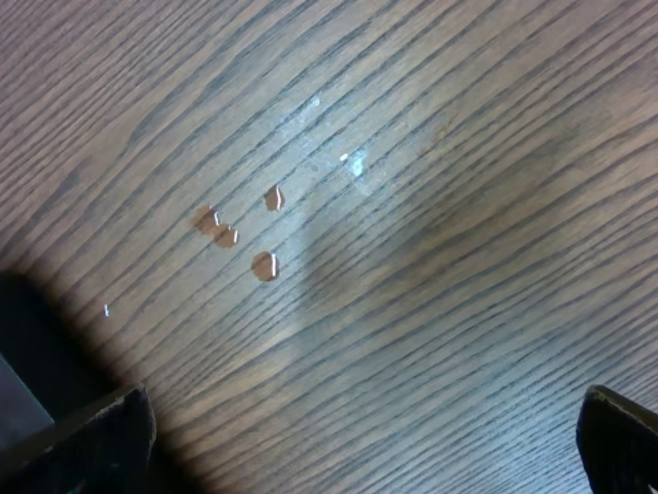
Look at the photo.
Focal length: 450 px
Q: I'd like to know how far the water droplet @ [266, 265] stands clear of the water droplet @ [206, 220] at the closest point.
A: Around 0.023 meters
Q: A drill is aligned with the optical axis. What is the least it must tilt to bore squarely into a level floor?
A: Around 12°
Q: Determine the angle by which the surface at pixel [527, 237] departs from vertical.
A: Around 90°
